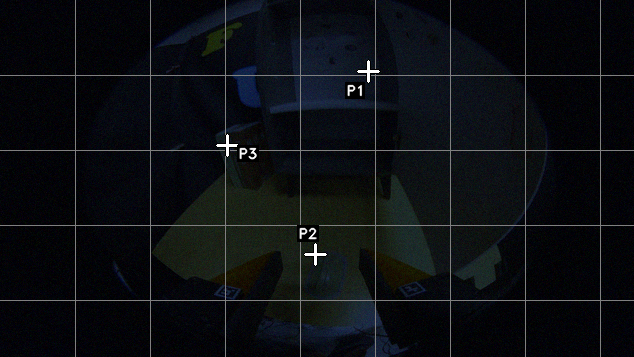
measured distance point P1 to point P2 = 28.7 in.
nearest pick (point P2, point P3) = Point P2.
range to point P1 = 18.2 in.
